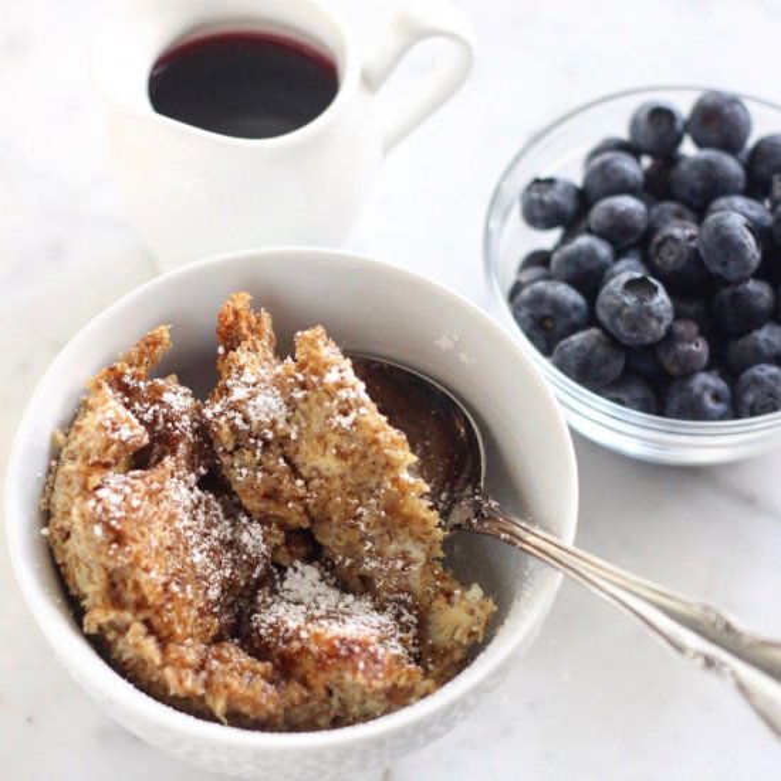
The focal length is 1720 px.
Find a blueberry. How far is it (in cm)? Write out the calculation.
Location: (635, 308)
Endpoints: (599, 291), (668, 325)
Span in the image = √((668 − 599)² + (325 − 291)²) = 77 px
Physical span ≈ 1.6 cm
Distance from the camera = focal length × physical span / span in the image = 1720 × 1.6 / 77 = 35.7 cm
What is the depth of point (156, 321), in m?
0.33
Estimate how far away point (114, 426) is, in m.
0.30
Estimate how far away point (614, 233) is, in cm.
38.2
